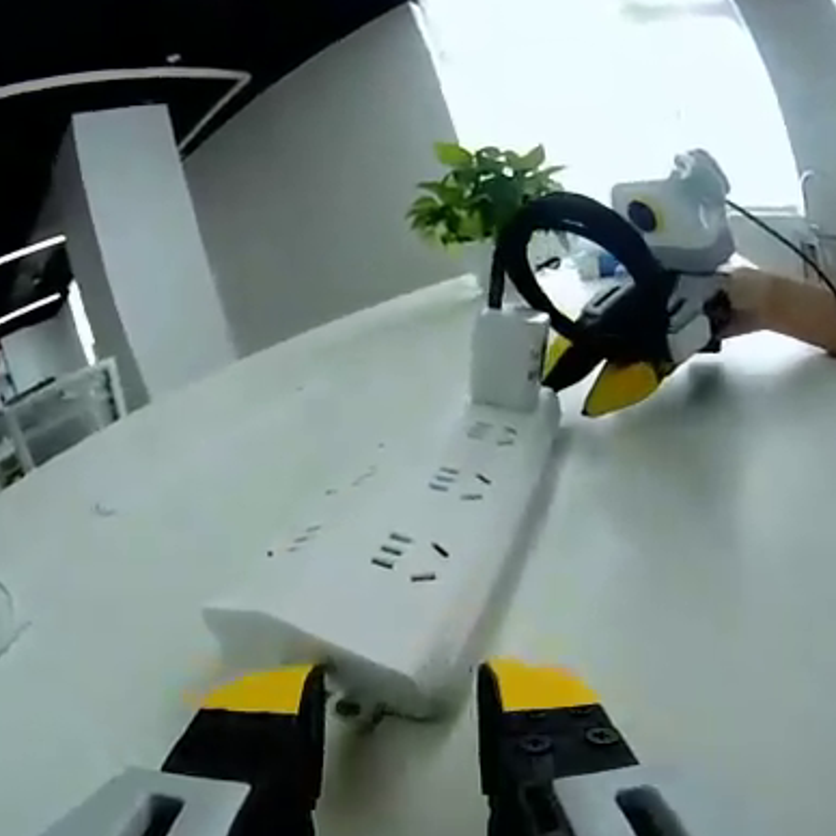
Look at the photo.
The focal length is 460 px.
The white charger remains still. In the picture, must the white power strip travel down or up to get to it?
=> up
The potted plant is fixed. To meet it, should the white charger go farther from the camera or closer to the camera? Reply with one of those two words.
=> farther
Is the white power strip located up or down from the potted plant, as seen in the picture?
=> down
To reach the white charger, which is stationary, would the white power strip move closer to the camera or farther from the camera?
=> farther
